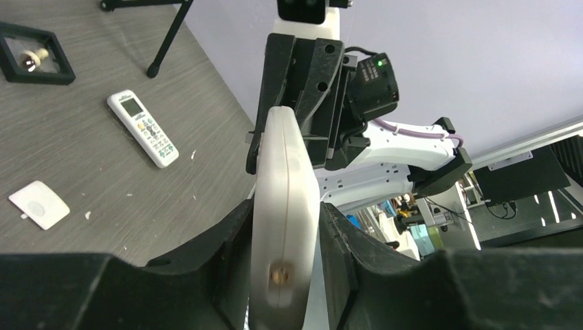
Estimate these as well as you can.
Operator: How much farther off is point column 522, row 82 than point column 443, row 179 in inches? Roughly is fine.
Robot: I'd say 8in.
Operator: does the camera sit more than 6in from point column 364, row 252
Answer yes or no.
Robot: no
Operator: How far away does point column 174, row 228 sit from the point where this was shot in inches? Roughly is fine.
Robot: Point column 174, row 228 sits about 19in away.
Operator: What distance separates point column 509, row 60 from the camera in inches? Roughly is fine.
Robot: It's about 27in away.
Operator: What depth does the camera see point column 196, row 23 at in inches? Roughly is fine.
Robot: I'd estimate 29in.
